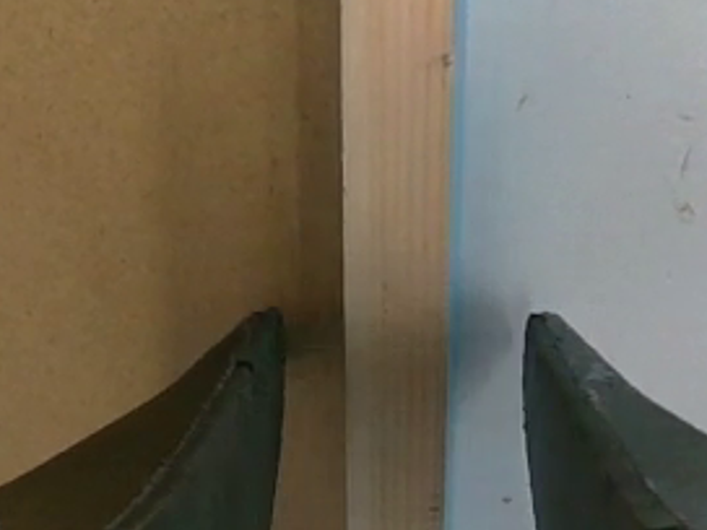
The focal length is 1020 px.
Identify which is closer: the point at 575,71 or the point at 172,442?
the point at 172,442

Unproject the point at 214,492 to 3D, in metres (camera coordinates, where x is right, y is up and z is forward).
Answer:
(-0.013, -0.021, 0.095)

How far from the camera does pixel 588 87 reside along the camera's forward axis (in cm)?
14.1

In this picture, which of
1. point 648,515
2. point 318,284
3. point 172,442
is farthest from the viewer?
point 318,284

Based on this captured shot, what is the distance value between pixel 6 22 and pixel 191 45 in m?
0.026

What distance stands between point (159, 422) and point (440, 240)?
0.160ft

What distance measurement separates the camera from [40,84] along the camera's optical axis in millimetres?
144

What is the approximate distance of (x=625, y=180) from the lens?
5.72 inches

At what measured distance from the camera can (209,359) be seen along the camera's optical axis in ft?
0.409

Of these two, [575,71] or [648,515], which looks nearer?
[648,515]

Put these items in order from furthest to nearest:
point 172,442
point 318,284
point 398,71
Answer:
point 318,284, point 398,71, point 172,442

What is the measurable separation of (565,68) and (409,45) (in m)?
0.027

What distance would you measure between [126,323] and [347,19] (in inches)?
2.32

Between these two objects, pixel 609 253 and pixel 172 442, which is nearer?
pixel 172 442

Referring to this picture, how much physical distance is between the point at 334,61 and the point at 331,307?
0.036 m

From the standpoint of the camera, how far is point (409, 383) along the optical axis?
0.470 feet

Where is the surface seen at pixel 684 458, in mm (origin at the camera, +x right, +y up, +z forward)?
(30, -17, 90)

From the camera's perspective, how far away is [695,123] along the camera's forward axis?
0.141 m

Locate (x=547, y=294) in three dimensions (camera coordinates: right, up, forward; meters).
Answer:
(0.029, -0.004, 0.153)

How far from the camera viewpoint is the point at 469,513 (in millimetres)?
167

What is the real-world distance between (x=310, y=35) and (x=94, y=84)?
0.031 meters

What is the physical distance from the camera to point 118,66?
0.464 feet

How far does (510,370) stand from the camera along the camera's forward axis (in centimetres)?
15.7
